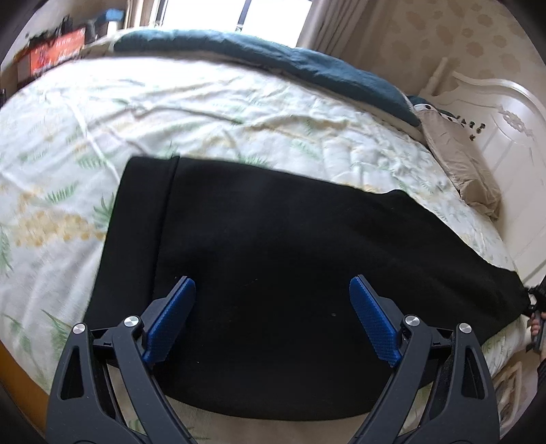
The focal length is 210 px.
Is the point at (224, 287) nearer to the point the photo was taken from than the floral bedspread located at (171, 113)?
Yes
Is the dark teal blanket located at (273, 65) nearer to the point the photo was taken from than the point at (93, 207)?
No
Is the point at (330, 49) nearer to the point the photo was taken from than the point at (251, 362)?
No
